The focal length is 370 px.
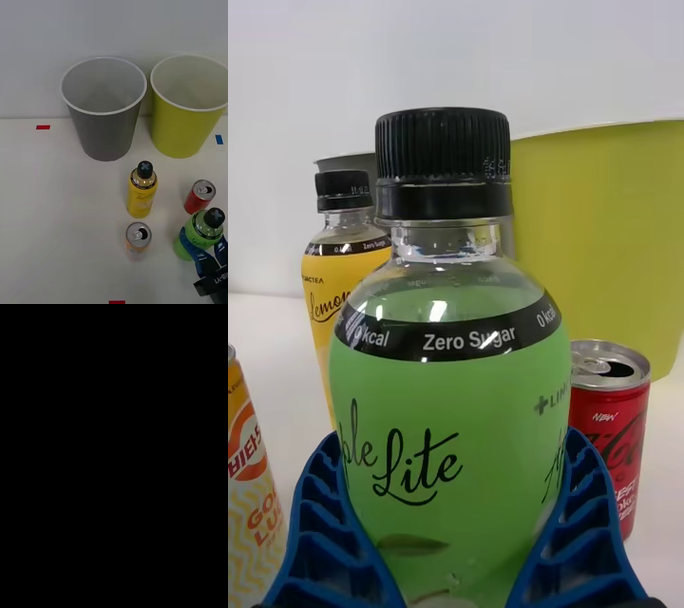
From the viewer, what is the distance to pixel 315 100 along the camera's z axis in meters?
0.545

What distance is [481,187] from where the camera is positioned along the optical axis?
0.088 m

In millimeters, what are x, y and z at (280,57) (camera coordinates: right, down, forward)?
(-254, -362, 538)

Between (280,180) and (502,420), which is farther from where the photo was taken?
(280,180)

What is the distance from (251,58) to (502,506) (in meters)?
0.702

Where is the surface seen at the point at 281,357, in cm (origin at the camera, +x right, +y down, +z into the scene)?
(-21.6, 6.6, 46.2)

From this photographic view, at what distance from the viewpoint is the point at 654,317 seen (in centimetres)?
32.4

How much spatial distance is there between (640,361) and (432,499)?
141 mm

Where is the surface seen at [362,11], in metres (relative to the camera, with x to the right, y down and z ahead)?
(-0.117, -0.376, 0.473)

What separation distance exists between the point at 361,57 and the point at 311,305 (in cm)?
43.7

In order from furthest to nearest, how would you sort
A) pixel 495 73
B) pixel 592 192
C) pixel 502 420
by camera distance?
pixel 495 73 > pixel 592 192 > pixel 502 420

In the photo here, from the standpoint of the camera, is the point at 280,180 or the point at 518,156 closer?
the point at 518,156

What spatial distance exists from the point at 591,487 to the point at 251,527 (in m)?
0.151

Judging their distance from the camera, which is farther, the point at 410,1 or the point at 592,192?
the point at 410,1

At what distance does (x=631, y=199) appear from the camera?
28.2cm

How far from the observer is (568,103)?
0.420 meters

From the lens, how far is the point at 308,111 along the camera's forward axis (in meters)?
0.555

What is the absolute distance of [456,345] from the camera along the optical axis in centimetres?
8.1

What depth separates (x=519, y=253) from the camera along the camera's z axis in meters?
0.370

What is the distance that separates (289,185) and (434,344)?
63.9cm

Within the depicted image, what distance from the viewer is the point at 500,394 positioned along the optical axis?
0.272 feet

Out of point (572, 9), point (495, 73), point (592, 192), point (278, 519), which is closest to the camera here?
point (278, 519)

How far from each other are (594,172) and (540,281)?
0.352 feet
